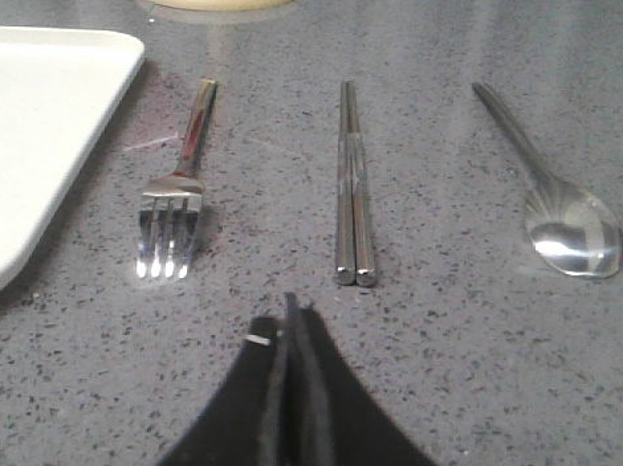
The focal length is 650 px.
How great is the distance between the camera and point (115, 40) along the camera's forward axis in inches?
15.97

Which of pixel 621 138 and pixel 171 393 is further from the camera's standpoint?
pixel 621 138

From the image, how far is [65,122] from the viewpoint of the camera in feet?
1.07

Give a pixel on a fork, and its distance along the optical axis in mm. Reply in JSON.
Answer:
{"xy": [178, 186], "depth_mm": 254}

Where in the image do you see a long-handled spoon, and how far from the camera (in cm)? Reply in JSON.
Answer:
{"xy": [553, 203], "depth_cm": 29.0}

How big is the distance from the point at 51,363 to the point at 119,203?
9.0cm

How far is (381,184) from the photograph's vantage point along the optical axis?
29.5 cm

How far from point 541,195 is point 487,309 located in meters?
0.09

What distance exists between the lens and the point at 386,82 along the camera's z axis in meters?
0.40

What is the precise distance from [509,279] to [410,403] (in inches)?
2.90

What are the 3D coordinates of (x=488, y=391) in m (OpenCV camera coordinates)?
(0.052, 0.046, 0.200)

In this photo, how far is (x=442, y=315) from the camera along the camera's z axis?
226 mm

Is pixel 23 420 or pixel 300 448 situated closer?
pixel 300 448

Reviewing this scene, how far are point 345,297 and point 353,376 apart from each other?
13.8cm

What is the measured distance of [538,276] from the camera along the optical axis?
0.25 meters

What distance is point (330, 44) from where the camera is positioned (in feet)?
1.49

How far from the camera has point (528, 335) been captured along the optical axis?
22.1 cm

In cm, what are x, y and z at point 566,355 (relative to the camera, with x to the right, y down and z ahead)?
(8.0, 3.8, 21.4)

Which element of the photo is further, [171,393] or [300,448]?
[171,393]
